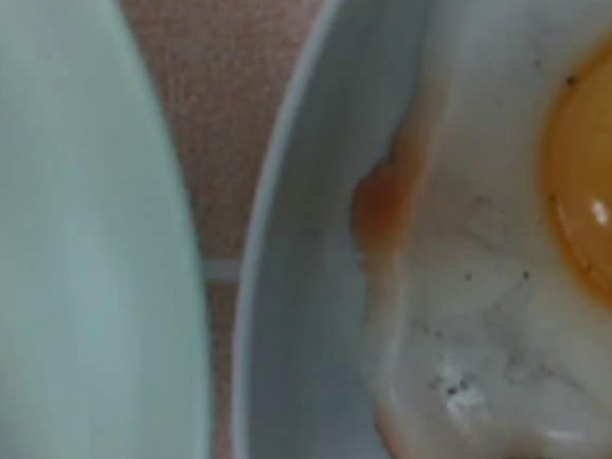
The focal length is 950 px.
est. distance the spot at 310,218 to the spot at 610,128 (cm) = 4
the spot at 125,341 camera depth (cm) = 11
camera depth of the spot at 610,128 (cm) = 11
